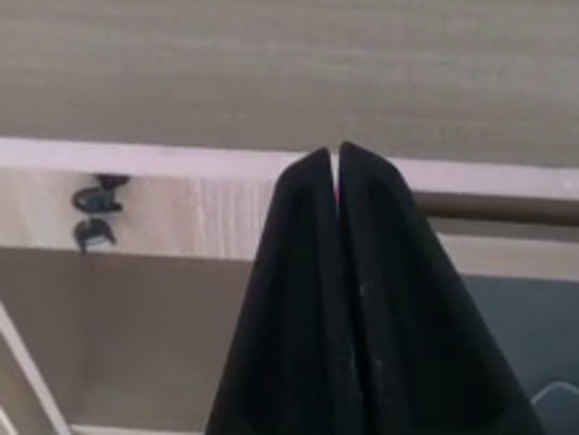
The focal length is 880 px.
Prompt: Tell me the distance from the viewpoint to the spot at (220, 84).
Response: It's 52.5 cm away.

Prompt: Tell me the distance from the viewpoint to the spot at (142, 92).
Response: It's 51.9 cm away.

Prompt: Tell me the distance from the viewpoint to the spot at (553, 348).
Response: It's 121.2 cm away.

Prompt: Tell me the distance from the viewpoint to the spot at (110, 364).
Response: It's 106.0 cm away.

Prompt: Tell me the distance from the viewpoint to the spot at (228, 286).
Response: It's 113.1 cm away.

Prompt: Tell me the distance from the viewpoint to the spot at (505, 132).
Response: It's 51.5 cm away.

